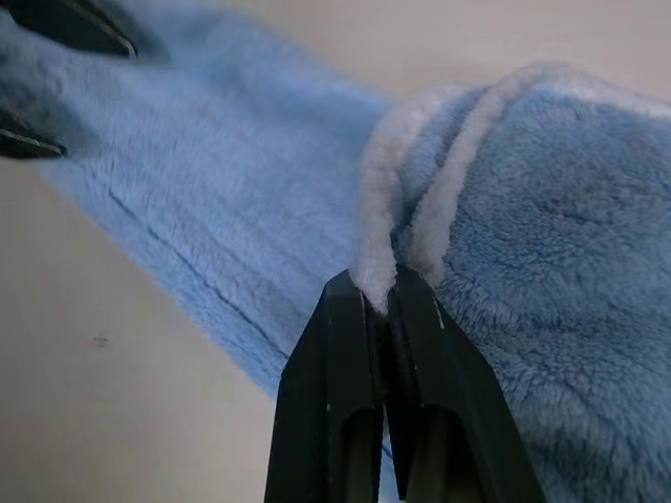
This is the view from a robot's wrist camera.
nearer item, the spot at <383, 222> vs the spot at <117, 40>	spot at <383, 222>
distance camera to the spot at <650, 216> (inches)	3.3
distance from the spot at <238, 256> to the spot at <299, 151> (inches)	1.6
viewer distance to the spot at <299, 151> (inches)	5.0
far object the spot at <635, 370> vs the spot at <238, 256>	spot at <238, 256>
the spot at <464, 263> camera depth (inches)	3.6
the spot at <383, 222>–the spot at <117, 40> distance (inches)	4.8
